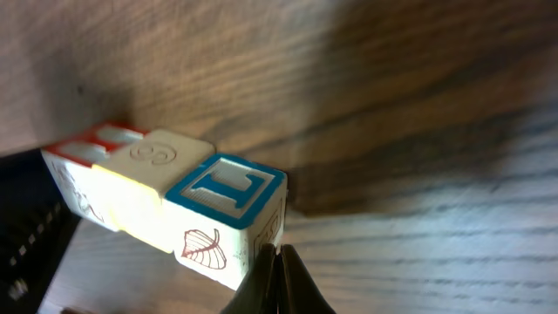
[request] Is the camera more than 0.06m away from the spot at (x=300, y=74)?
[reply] Yes
